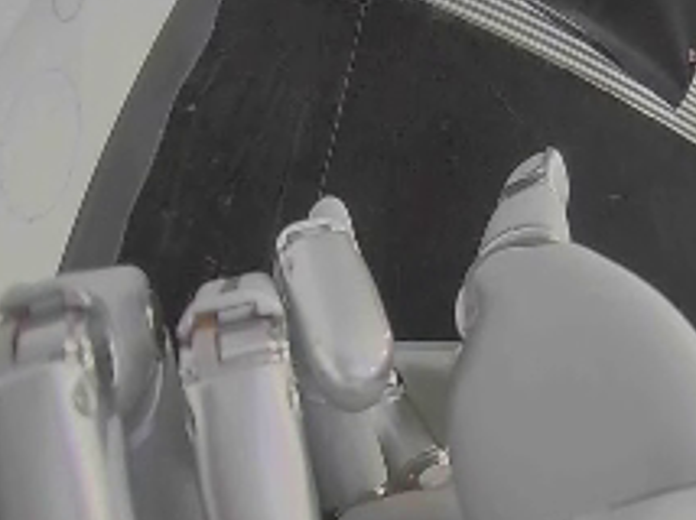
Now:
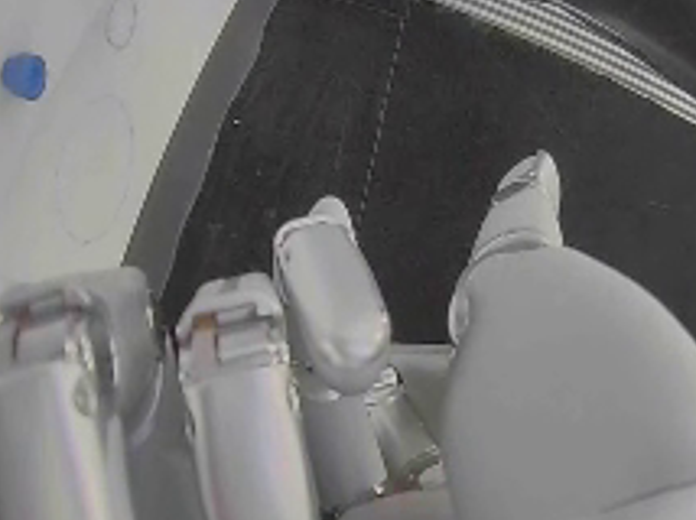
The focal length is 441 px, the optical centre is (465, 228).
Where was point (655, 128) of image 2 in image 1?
[614, 122]
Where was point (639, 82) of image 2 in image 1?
[599, 76]
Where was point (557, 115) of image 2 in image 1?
[520, 107]
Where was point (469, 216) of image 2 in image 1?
[430, 208]
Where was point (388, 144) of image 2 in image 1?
[346, 133]
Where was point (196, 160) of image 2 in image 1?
[146, 141]
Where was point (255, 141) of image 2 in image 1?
[211, 127]
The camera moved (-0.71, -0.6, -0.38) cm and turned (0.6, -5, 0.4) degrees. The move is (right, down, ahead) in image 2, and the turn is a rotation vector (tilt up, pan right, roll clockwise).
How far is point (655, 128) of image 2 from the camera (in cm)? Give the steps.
In image 1: (614, 122)
Lens distortion: too large to triangulate
Depth by eye ≈ 103.8 cm
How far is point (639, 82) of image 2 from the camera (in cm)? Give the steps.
In image 1: (599, 76)
Lens distortion: too large to triangulate
Depth by eye ≈ 111.8 cm
